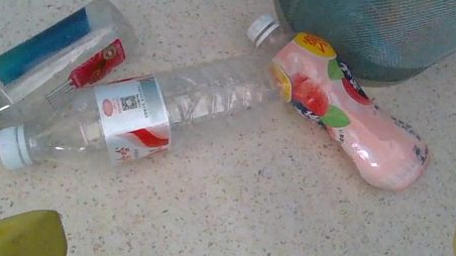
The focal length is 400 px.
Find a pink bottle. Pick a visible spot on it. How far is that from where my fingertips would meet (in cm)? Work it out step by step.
Where the fingertips would meet: at (258, 229), depth ≈ 9.3 cm
Pink bottle: at (388, 153), depth ≈ 34.9 cm
Forward = object depth - fingertip depth = 34.9 - 9.3 = 25.6 cm
Right of the fingertips ≈ 11.9 cm
Down from the fingertips ≈ 2.8 cm
Distance = √(forward² + right² + down²) = √(25.6² + 11.9² + 2.8²) = 28.4 cm
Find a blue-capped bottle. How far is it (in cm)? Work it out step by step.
Location: (71, 55)
Edges: (15, 46), (52, 110)
Apparent span = √((52 - 15)² + (110 - 46)²) = 74 px
Physical span ≈ 5.8 cm
Distance = focal length × physical span / apparent span = 400 × 5.8 / 74 = 31.4 cm
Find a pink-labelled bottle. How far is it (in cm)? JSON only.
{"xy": [122, 121], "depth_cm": 29.5}
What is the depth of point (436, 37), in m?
0.327
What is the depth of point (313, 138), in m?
0.396
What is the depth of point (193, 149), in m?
0.362
